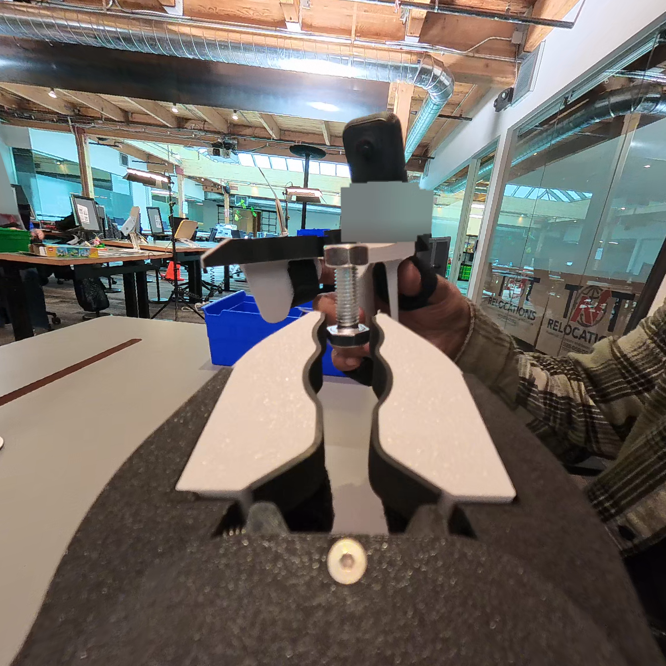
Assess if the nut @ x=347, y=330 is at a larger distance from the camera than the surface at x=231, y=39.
Nope.
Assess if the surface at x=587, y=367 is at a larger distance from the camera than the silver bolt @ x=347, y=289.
Yep.
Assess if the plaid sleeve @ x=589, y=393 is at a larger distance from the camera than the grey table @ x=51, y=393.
Nope.
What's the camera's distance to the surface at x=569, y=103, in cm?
285.9 cm.
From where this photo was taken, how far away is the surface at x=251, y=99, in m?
4.005 m.
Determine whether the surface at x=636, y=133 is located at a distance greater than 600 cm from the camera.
Nope.
